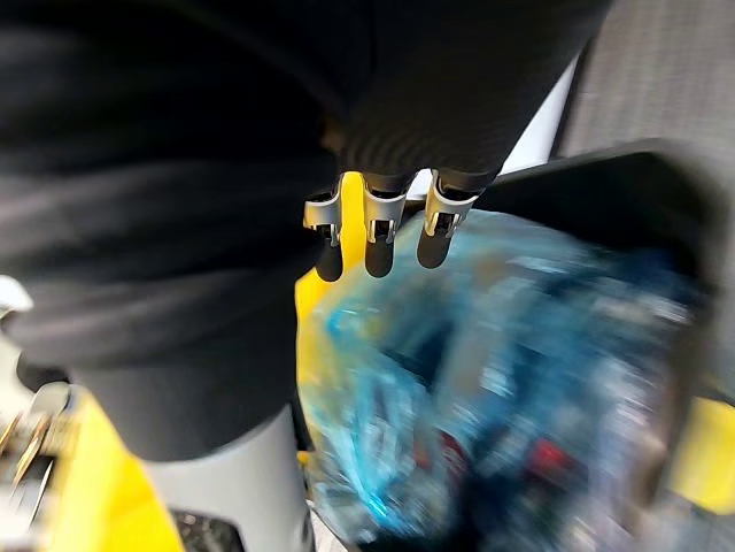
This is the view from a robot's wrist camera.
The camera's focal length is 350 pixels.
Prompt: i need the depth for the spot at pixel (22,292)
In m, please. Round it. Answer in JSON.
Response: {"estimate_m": 0.05}

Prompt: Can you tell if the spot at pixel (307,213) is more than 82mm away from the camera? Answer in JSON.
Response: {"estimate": true}

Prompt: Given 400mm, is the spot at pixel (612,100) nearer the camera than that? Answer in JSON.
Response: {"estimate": false}

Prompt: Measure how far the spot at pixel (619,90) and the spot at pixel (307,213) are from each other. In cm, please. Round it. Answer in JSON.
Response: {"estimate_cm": 76}

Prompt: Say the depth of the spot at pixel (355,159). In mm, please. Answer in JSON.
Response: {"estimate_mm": 84}

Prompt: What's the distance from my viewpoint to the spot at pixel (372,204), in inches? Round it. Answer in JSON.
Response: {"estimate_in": 5}

